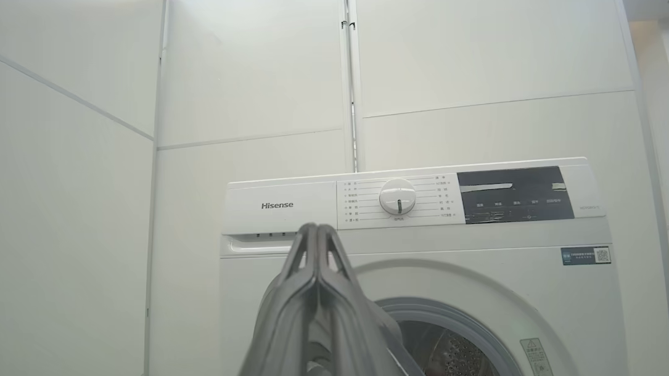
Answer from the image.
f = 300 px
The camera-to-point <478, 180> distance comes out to 393 mm.
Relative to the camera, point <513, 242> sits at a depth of 380 mm.
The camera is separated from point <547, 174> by 384 mm.
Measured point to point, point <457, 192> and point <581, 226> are 145 mm apart.
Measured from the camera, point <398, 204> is 407 mm away.
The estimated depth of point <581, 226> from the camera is 374 mm.
